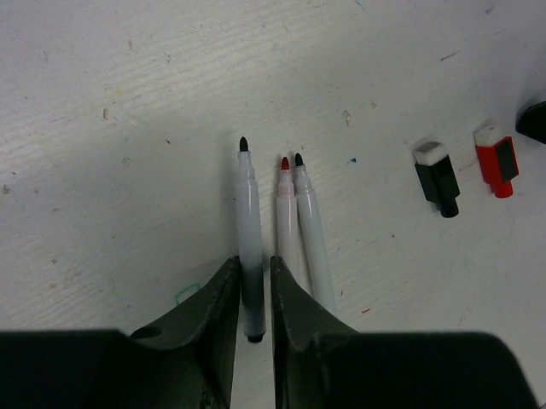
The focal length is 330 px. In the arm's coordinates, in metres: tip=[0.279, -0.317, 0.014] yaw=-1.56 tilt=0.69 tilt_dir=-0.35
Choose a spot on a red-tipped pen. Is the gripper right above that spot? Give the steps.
Red-tipped pen: at (287, 214)
Spot straight below the gripper: (260, 262)
Gap right in the picture ~ 0.013 m
Gap up in the picture ~ 0.020 m
Picture right, in the arm's axes = (cos(yaw), sin(yaw)) = (cos(-1.56), sin(-1.56)) = (0.011, -1.000)
Picture up, in the arm's axes = (-sin(yaw), cos(yaw)) = (1.000, 0.011)
Move = gap right * picture right + gap up * picture up = 0.013 * (0.011, -1.000) + 0.020 * (1.000, 0.011) = (0.020, -0.013) m
Goal = tip + move = (0.279, -0.317) + (0.020, -0.013) = (0.299, -0.330) m
Distance to move = sqrt(0.020**2 + (-0.013)**2) = 0.024 m
Lined up (within 0.02 m)? 0.024 >= 0.02, so no
